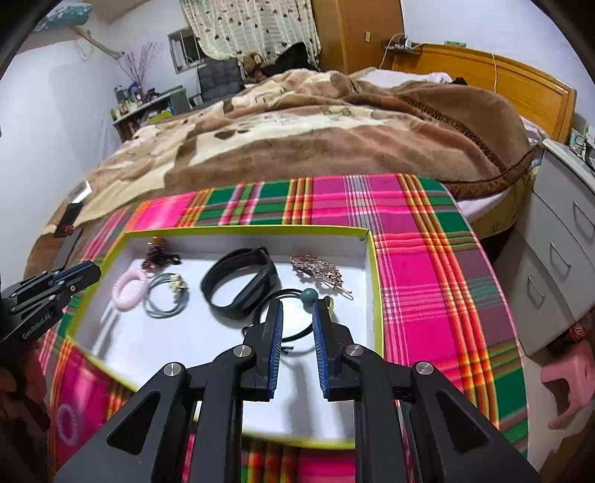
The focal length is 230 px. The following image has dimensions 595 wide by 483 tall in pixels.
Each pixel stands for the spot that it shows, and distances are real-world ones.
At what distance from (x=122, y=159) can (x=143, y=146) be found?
0.372ft

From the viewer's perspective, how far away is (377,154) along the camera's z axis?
1.398 feet

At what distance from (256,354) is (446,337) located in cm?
14.1

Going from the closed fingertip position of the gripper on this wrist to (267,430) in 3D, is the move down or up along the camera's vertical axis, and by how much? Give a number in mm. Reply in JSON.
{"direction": "down", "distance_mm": 78}

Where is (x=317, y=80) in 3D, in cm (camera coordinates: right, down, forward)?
(10.8, -87.0, 93.6)

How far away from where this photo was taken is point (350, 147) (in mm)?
477

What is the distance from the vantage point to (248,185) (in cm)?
30.6

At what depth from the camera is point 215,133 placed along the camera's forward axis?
659mm

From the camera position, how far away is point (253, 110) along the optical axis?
0.84 meters

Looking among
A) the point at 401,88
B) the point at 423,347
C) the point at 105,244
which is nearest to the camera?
the point at 423,347

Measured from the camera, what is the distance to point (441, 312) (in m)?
0.15

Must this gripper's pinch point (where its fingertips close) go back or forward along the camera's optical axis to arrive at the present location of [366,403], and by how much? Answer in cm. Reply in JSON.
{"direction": "back", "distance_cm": 7.7}

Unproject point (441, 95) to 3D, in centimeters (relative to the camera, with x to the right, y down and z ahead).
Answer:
(47.2, -49.8, 49.9)

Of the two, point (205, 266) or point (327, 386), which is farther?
point (205, 266)

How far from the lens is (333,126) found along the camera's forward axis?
0.58 meters

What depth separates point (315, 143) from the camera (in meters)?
0.51

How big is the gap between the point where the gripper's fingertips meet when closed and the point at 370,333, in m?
0.05

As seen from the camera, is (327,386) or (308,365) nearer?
(327,386)

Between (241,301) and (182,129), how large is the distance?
0.99 metres

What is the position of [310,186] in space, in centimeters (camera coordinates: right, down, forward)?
(1.8, -8.0, 28.3)

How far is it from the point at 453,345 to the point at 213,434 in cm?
16.4

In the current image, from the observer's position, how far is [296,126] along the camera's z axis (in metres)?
0.60

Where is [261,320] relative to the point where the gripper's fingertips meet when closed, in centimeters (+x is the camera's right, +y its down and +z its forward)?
(-2.7, 1.7, 3.7)

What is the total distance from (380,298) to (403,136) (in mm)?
543

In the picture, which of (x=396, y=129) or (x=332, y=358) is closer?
(x=332, y=358)

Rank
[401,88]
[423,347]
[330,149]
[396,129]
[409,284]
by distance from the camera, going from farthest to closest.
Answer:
[401,88], [396,129], [330,149], [409,284], [423,347]

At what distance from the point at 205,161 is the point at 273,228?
472mm
